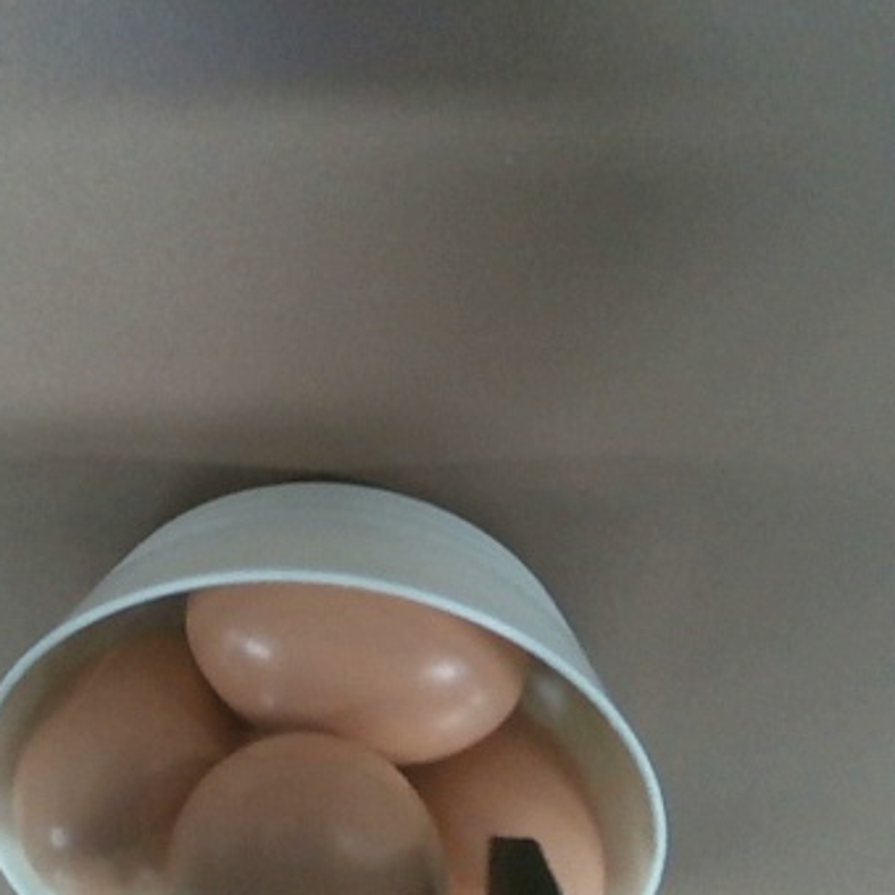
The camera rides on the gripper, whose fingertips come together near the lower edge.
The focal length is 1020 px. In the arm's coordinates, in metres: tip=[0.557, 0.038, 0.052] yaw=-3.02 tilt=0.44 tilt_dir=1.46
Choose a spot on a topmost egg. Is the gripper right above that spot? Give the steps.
Topmost egg: at (304, 880)
Going straight down, the gripper lands at: (242, 875)
Offset right in the image ≈ 0.011 m
Offset up in the image ≈ 0.020 m
Image right, in the arm's axes = (cos(yaw), sin(yaw)) = (cos(-3.02), sin(-3.02)) = (-0.993, -0.121)
Image up, in the arm's axes = (-sin(yaw), cos(yaw)) = (0.121, -0.993)
Move = offset right × image right + offset up × image up = 0.011 × (-0.993, -0.121) + 0.020 × (0.121, -0.993) = (-0.009, -0.021) m
New position = tip + move = (0.557, 0.038) + (-0.009, -0.021) = (0.548, 0.017) m
Distance to move = √((-0.009)² + (-0.021)²) = 0.023 m
Lined up (within 0.02 m)? 0.023 ≥ 0.02, so no
